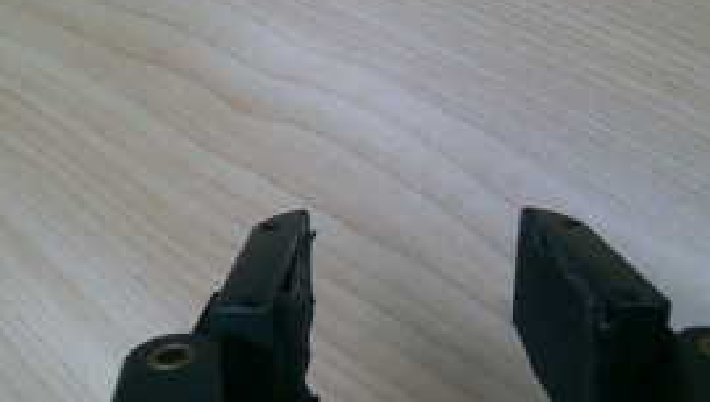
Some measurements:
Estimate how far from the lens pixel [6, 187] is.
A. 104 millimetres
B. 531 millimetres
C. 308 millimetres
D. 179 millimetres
D. 179 millimetres
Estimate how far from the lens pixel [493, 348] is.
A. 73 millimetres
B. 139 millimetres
B. 139 millimetres
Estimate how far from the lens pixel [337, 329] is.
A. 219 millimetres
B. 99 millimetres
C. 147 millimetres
C. 147 millimetres
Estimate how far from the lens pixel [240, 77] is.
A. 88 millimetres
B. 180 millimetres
B. 180 millimetres
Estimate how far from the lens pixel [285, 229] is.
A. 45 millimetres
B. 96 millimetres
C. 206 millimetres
B. 96 millimetres
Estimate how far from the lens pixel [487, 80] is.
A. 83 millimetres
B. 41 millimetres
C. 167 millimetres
C. 167 millimetres
